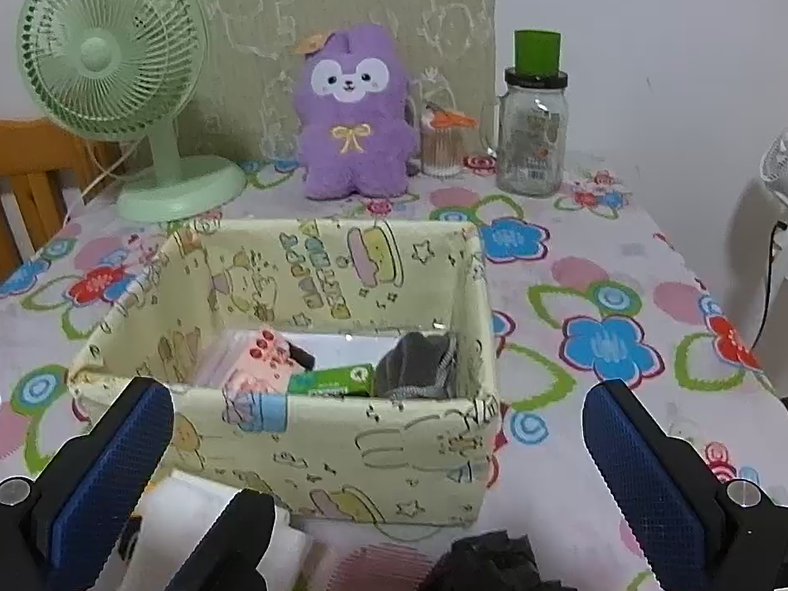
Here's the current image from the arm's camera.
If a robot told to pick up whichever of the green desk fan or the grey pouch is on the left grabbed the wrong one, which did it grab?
The grey pouch
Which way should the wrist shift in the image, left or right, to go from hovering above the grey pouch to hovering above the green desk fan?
Left
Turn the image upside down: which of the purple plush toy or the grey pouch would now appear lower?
The purple plush toy
